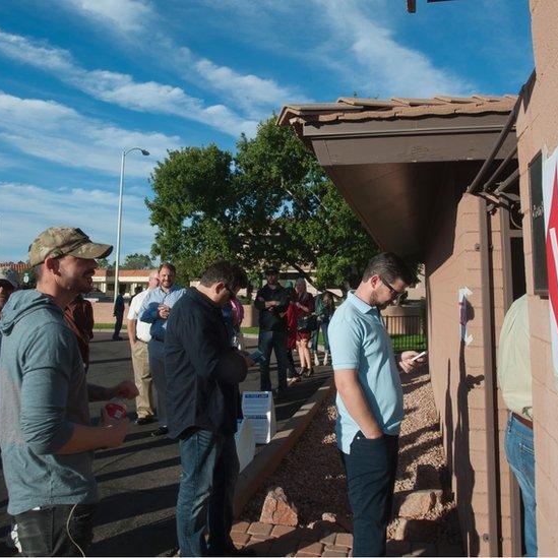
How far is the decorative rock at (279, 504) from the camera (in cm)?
391.6
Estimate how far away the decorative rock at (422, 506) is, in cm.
419.9
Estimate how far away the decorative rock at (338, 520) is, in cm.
394.7
